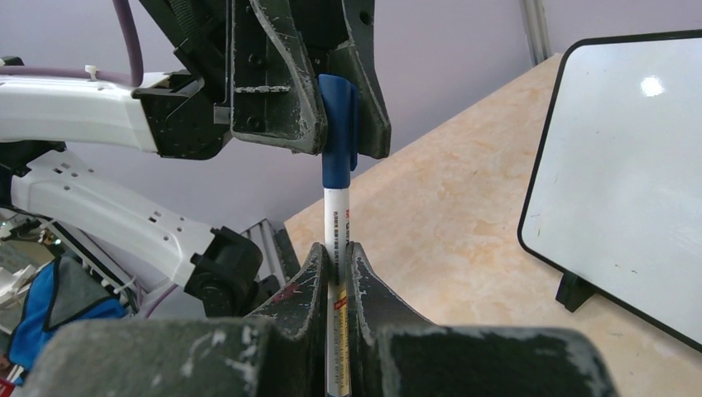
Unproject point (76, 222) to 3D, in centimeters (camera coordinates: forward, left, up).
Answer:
(37.4, 29.1, -2.2)

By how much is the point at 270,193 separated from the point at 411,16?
0.46m

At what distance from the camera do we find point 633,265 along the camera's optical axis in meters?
0.28

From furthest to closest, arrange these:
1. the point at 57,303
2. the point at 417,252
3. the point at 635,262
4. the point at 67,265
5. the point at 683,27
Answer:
the point at 67,265 → the point at 57,303 → the point at 683,27 → the point at 417,252 → the point at 635,262

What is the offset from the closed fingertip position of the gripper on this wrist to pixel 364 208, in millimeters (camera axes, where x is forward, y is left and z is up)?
(486, -28, 8)

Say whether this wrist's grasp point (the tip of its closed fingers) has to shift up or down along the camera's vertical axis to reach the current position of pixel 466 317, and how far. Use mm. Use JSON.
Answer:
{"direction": "down", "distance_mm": 102}

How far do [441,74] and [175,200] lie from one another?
0.61 meters

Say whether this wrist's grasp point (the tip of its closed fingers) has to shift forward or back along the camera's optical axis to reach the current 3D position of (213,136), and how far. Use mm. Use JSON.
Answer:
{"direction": "forward", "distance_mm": 136}

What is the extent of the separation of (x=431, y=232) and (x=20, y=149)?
1.559 ft

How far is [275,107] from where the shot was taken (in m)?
0.15

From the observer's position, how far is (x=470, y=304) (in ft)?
1.26

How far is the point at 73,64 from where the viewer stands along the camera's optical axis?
557 mm

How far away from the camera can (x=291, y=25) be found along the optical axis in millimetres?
137

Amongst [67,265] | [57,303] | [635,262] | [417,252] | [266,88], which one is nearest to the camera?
[266,88]

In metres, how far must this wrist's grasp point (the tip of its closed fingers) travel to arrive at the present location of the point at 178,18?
0.22

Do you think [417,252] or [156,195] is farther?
[156,195]

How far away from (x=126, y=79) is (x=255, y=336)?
0.34 m

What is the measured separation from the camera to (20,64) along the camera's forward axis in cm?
32.5

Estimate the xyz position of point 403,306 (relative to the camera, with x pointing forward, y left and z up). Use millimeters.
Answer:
(84, -12, -25)

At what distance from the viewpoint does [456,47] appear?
766 mm

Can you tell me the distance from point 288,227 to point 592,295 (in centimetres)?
50.6

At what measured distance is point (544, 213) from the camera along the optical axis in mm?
360

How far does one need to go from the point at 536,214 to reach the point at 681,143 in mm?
137

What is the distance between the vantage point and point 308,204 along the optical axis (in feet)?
2.58

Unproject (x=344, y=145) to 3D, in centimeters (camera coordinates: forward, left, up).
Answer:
(13.1, 0.2, 2.0)

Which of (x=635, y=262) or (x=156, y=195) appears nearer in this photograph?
(x=635, y=262)

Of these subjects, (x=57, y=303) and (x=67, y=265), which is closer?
(x=57, y=303)
